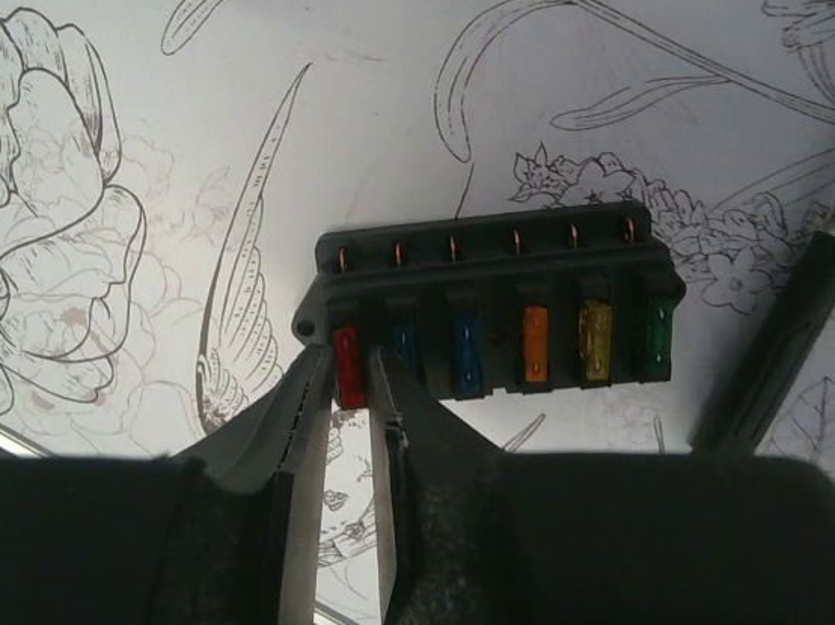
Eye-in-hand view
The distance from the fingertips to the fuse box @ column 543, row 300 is 2.1 in.
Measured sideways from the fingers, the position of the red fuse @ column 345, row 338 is 0.1 in right.
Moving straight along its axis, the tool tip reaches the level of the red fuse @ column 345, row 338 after 0.2 in.
